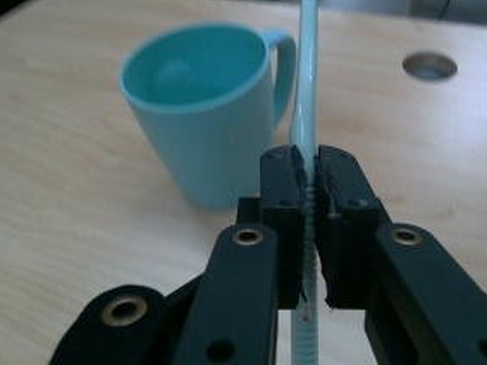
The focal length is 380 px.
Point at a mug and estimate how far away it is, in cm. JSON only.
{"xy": [172, 68], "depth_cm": 24.8}
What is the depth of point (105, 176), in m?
0.29
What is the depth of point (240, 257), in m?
0.07
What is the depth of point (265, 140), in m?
0.24
